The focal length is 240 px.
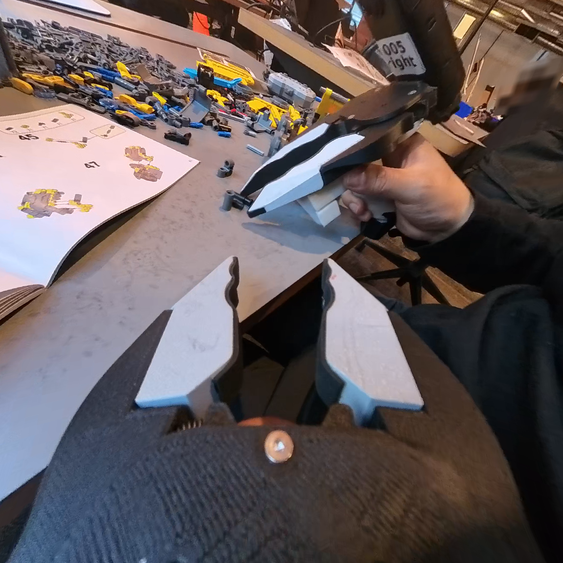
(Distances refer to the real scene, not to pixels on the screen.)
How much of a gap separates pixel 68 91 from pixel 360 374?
35.3 centimetres

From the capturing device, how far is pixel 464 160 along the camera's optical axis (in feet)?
3.09

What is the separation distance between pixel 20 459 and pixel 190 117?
34.0 centimetres

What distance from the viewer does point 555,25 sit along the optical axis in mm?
4079

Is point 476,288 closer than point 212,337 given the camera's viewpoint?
No

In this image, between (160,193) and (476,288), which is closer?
(160,193)

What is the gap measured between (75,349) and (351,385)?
0.12m

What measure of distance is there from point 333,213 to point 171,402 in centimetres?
19.2

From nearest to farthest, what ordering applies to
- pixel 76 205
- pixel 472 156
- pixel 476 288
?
pixel 76 205 < pixel 476 288 < pixel 472 156

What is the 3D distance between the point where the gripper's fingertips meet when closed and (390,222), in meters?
0.16

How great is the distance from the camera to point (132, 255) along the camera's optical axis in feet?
0.48

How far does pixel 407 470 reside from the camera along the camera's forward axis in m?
0.05

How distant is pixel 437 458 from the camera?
51 mm

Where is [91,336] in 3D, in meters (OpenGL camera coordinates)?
(-0.090, -0.026, -0.112)

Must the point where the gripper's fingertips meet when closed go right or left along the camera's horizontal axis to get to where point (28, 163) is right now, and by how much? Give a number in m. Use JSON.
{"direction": "left", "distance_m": 0.161}

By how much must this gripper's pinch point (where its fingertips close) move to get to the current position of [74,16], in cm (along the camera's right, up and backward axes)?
(-33.4, 41.3, -22.9)

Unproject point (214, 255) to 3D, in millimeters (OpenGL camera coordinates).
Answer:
(-49, 19, -172)

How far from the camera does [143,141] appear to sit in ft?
0.75

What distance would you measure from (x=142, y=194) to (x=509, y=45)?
7.39 m

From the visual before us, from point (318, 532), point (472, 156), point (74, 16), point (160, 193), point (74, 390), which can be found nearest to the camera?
point (318, 532)

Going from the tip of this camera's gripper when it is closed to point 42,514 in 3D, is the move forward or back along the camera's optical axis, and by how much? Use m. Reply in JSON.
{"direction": "back", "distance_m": 0.109}

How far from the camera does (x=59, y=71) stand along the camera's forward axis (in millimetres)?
245

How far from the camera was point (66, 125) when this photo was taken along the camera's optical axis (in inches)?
7.88

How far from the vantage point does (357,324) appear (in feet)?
0.28

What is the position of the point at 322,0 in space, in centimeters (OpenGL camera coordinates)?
(14.7, 100.7, -84.7)
